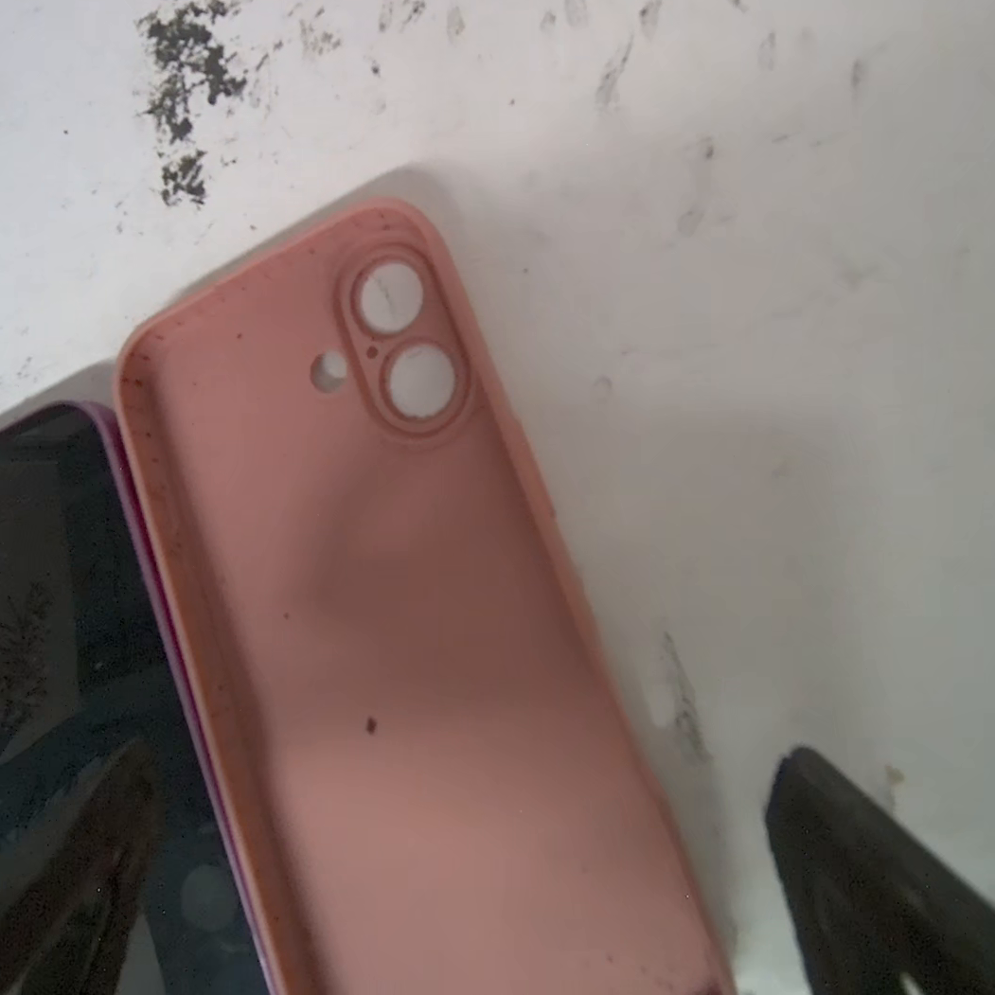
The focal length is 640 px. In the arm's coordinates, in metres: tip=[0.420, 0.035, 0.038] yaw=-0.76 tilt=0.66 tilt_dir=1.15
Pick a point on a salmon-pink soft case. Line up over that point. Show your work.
Salmon-pink soft case: pixel (459, 846)
Going straight down, the gripper lands at: (492, 728)
Error right in the image ≈ -0.007 m
Error up in the image ≈ -0.020 m
Image right, in the arm's axes = (cos(yaw), sin(yaw)) = (cos(-0.76), sin(-0.76)) = (0.725, -0.689)
Image up, in the arm's axes = (-sin(yaw), cos(yaw)) = (0.689, 0.725)
Move = error right * image right + error up * image up = -0.007 * (0.725, -0.689) + (-0.020) * (0.689, 0.725) = (-0.019, -0.010) m
New position = tip + move = (0.420, 0.035) + (-0.019, -0.010) = (0.401, 0.025) m
Length of the move = sqrt((-0.019)^2 + (-0.010)^2) = 0.021 m
Lined up to begin with (within 0.02 m)? 0.021 >= 0.02, so no
